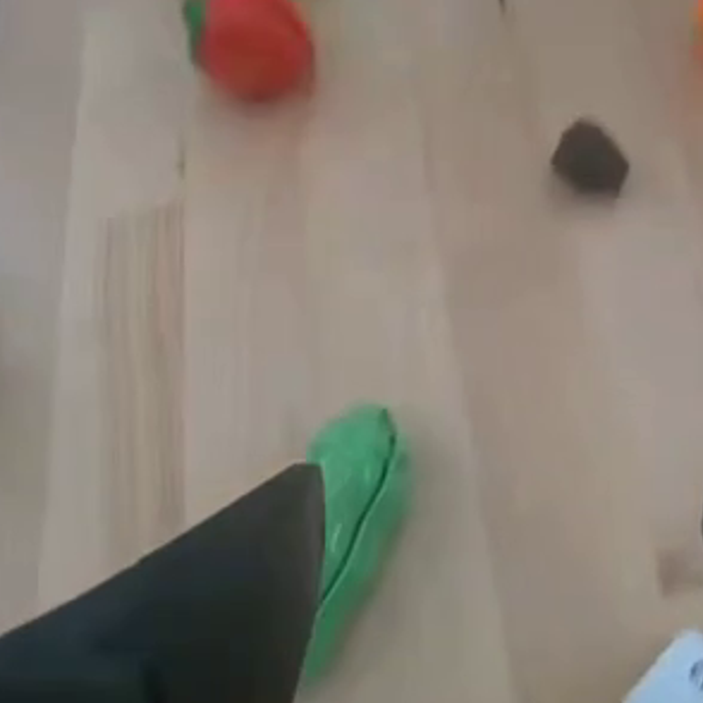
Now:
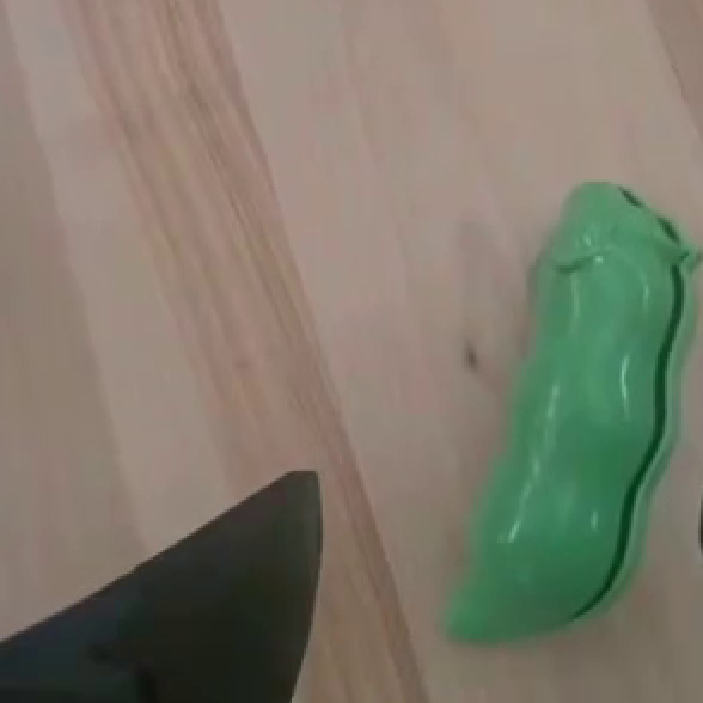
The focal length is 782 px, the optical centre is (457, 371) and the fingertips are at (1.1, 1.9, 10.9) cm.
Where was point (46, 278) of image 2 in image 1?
[36, 422]
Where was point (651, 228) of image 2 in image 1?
[378, 434]
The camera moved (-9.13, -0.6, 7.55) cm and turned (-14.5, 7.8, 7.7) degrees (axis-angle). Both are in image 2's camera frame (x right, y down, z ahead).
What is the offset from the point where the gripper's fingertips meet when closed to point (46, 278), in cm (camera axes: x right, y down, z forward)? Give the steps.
Same point in image 1: (36, 422)
Lens distortion: small
Without the rotation = (36, 422) rotated by (14.5, -7.8, -7.7) degrees = (-118, 288)
Shift in x = -118 - 46 = -164 px
Pixels from centre = -118 - 457 = -575 px
Depth = (focal length * move right - pixels from centre * move ahead) / shift = (782 * (-9.13) - (-575) * 7.55) / (-164) = (-7139.66 - (-4341.25)) / (-164) = -2798.41 / (-164) = 17.1 cm
Right of the camera = (x - centre x) * depth / focal length = (46 - 457) * 17.1 / 782 = -9.0 cm
Down from the camera = (y - centre y) * depth / focal length = (278 - 371) * 17.1 / 782 = -2.0 cm
Offset = (right, down, depth) - fingertips = (-9.0, -2.0, 17.1) - (1.1, 1.9, 10.9) = (-10.1, -3.9, 6.2) cm
Would the fingertips close on that exact spot? no
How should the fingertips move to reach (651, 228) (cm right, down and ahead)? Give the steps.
Same point in image 1: (378, 434)
Lens distortion: small
Without the rotation = (378, 434) rotated by (14.5, -7.8, -7.7) degrees = (263, 252)
Shift in x = 263 - 651 = -388 px
Pixels from centre = 263 - 457 = -194 px
Depth = (focal length * move right - pixels from centre * move ahead) / shift = (782 * (-9.13) - (-194) * 7.55) / (-388) = (-7139.66 - (-1464.7)) / (-388) = -5674.96 / (-388) = 14.6 cm
Right of the camera = (x - centre x) * depth / focal length = (651 - 457) * 14.6 / 782 = 3.6 cm
Down from the camera = (y - centre y) * depth / focal length = (228 - 371) * 14.6 / 782 = -2.7 cm
Offset = (right, down, depth) - fingertips = (3.6, -2.7, 14.6) - (1.1, 1.9, 10.9) = (2.5, -4.6, 3.7) cm
Would the fingertips close on that exact spot? no
